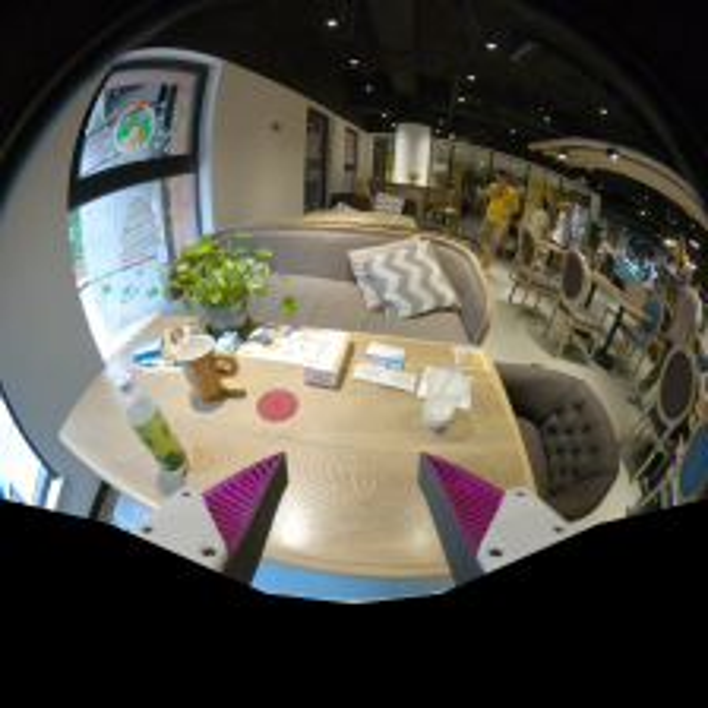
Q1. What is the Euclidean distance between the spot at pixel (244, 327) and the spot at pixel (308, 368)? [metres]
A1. 0.304 m

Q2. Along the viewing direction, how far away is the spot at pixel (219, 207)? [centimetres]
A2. 172.9 cm

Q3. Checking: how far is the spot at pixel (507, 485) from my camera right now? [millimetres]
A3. 419 mm

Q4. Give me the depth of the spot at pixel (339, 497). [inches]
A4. 16.0 in

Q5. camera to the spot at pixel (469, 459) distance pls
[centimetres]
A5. 47.1 cm

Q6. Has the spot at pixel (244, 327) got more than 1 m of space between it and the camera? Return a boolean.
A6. false

